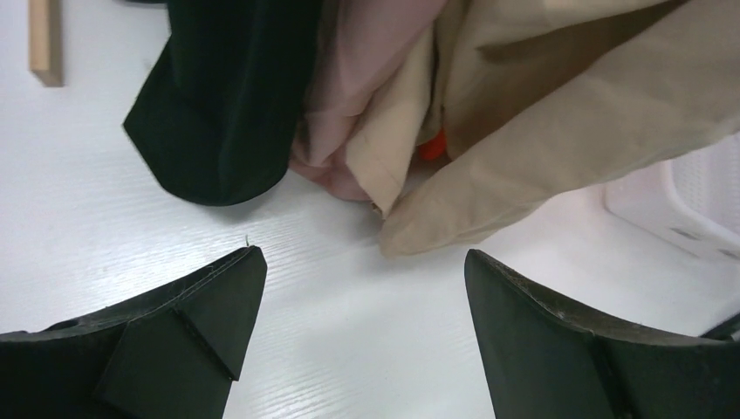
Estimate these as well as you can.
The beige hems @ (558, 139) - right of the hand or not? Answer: yes
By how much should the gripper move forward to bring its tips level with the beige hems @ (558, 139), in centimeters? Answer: About 6.1 cm, forward only.
